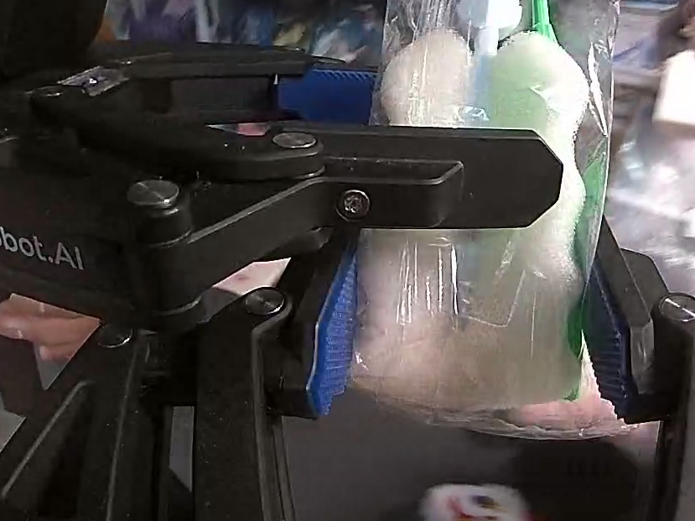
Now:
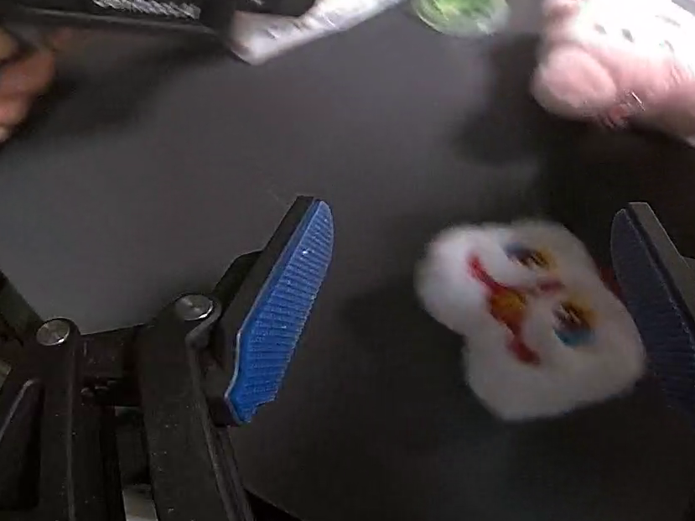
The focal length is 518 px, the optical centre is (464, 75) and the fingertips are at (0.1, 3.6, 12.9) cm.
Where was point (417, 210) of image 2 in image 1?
[432, 470]
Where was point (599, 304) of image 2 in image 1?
out of view
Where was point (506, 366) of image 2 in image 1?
out of view
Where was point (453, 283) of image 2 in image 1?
[438, 510]
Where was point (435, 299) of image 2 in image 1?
[427, 516]
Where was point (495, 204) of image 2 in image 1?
[482, 472]
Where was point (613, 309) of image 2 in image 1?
out of view
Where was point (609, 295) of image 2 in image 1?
out of view
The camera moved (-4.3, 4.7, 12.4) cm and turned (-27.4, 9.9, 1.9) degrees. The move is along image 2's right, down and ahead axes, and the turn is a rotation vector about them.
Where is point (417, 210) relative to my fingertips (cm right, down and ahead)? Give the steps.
In image 1: (432, 470)
Lens distortion: significant, but it mostly cancels in the depth
With the camera's turn undone = (432, 470) rotated by (27.4, -9.9, -1.9) degrees = (361, 171)
Shift in x = 361 - 417 = -56 px
Pixels from centre = 361 - 464 = -103 px
Depth = (focal length · move right - pixels from centre · move ahead) / shift = (518 · (-4.3) - (-103) · 12.4) / (-56) = (-2227.4 - (-1277.2)) / (-56) = -950.2 / (-56) = 17.0 cm
Right of the camera = (x - centre x) · depth / focal length = (417 - 464) · 17.0 / 518 = -1.5 cm
Down from the camera = (y - centre y) · depth / focal length = (210 - 75) · 17.0 / 518 = 4.4 cm
Offset = (right, down, depth) - fingertips = (-1.5, 4.4, 17.0) - (0.1, 3.6, 12.9) = (-1.6, 0.8, 4.1) cm
Between the fingers? no
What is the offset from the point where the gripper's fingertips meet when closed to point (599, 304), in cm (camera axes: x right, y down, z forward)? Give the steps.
In image 1: out of view, so can't triangulate
Depth ≈ 12.4 cm
Right of the camera ≈ 3.6 cm
Down from the camera ≈ 6.1 cm
Offset = (right, down, depth) - fingertips = (3.6, 6.1, 12.4) - (0.1, 3.6, 12.9) = (3.5, 2.5, -0.5) cm
Between the fingers? no
